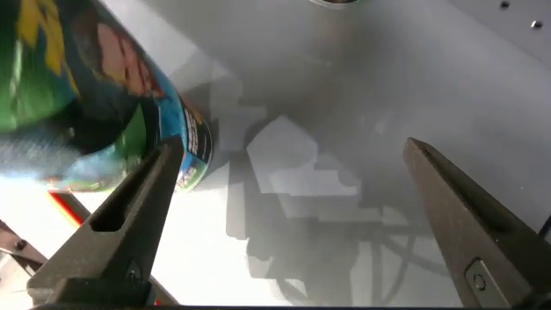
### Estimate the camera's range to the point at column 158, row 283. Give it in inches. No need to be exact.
7 inches, roughly.

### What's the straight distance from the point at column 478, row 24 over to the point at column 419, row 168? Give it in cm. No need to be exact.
I'd say 20 centimetres.

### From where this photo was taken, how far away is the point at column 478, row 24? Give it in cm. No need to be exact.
The camera is 24 centimetres from the point at column 478, row 24.

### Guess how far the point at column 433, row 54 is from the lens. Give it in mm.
Maybe 229 millimetres.

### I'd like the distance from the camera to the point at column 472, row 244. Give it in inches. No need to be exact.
Approximately 3 inches.

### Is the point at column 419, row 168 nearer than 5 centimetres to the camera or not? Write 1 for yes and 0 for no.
0

